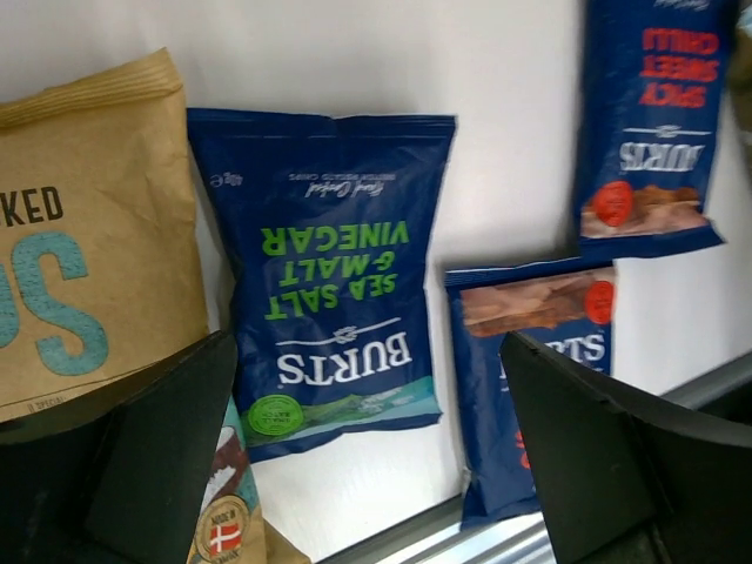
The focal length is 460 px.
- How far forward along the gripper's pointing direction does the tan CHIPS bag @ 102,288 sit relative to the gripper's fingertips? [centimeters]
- 3.2 centimeters
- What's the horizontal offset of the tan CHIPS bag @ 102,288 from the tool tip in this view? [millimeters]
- 106 millimeters left
